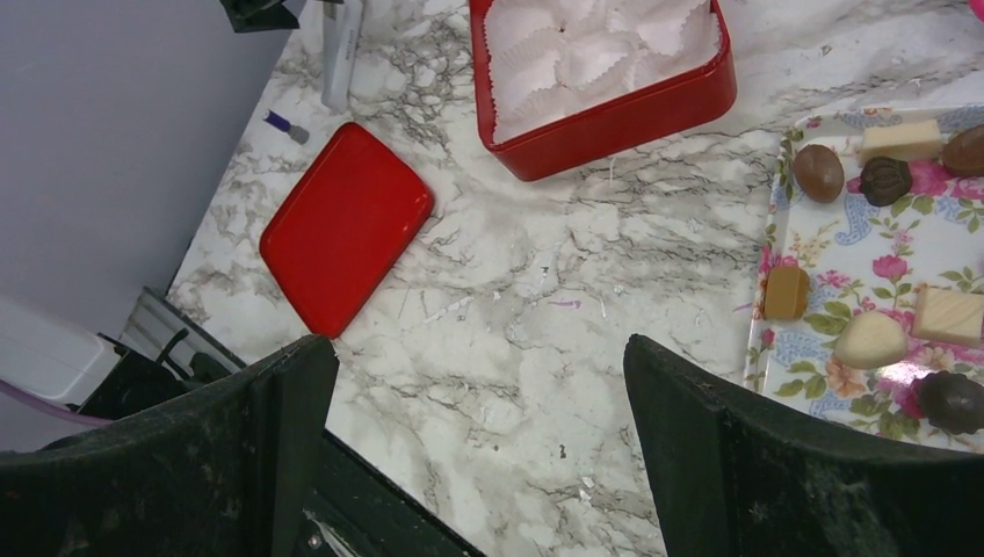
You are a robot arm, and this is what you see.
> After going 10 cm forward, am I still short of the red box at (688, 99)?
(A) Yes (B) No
A
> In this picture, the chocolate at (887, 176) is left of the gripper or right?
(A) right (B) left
A
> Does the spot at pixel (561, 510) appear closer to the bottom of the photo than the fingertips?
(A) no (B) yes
B
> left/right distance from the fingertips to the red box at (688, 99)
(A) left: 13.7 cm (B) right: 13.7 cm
B
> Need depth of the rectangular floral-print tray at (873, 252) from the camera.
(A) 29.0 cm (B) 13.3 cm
A
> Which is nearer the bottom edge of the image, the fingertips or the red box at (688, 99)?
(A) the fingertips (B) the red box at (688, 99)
A
